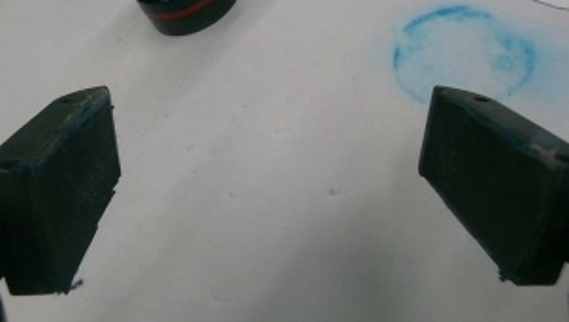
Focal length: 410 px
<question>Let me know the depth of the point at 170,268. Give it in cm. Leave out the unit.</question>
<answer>14.1</answer>
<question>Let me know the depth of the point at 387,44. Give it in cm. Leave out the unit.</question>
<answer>16.2</answer>
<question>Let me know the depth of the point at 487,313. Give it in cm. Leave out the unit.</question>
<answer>11.2</answer>
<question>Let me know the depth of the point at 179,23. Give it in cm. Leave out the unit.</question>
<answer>19.2</answer>
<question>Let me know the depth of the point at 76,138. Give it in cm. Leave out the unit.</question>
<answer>7.9</answer>
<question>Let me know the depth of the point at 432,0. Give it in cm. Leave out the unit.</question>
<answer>16.7</answer>
